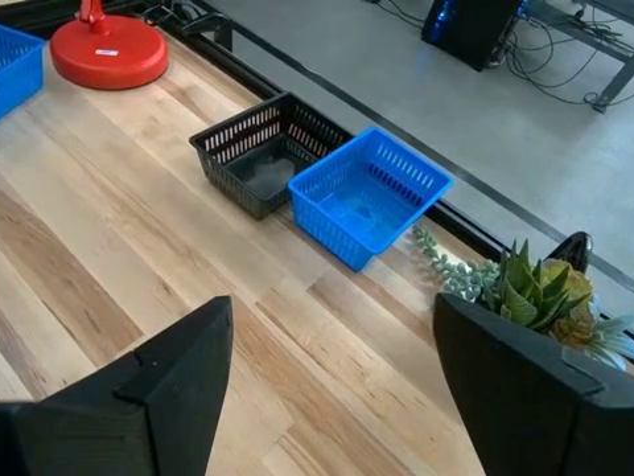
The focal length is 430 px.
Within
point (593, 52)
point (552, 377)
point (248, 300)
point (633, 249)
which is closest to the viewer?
point (552, 377)

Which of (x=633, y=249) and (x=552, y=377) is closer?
(x=552, y=377)

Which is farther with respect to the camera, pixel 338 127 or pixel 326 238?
pixel 338 127

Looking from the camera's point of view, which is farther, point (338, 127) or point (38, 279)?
point (338, 127)

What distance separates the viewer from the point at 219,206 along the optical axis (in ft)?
1.495

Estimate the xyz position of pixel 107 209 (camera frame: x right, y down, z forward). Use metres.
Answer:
(-0.210, -0.028, 0.422)

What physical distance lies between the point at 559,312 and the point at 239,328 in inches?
10.05

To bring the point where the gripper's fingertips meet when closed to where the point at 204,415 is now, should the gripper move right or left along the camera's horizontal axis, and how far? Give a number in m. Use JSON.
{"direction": "left", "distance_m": 0.027}

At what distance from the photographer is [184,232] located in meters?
0.425

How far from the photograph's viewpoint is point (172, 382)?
6.5cm

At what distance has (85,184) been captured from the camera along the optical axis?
0.435m

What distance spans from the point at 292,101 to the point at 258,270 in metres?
0.223

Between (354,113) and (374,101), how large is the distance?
0.570 ft

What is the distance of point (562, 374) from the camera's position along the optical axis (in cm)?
6.8

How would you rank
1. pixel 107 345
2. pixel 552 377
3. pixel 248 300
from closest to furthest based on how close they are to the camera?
1. pixel 552 377
2. pixel 107 345
3. pixel 248 300

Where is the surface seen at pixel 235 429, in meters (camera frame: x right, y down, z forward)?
(-0.062, 0.145, 0.323)

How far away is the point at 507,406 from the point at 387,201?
43.8 centimetres

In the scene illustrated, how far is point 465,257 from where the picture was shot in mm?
484

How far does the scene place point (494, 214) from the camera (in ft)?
6.393

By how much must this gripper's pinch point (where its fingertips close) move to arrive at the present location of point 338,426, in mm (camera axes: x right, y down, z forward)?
(12, 131, 234)

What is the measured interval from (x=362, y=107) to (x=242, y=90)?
1766 millimetres

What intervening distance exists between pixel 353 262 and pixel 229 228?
131 millimetres

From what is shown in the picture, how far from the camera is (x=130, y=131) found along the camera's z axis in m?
0.499

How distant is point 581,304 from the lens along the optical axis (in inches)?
13.16

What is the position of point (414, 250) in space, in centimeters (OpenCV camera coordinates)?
(10.5, 1.4, 47.7)

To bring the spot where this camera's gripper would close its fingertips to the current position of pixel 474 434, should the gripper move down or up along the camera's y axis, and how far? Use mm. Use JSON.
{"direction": "down", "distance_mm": 21}

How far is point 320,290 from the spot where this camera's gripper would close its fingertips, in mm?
311
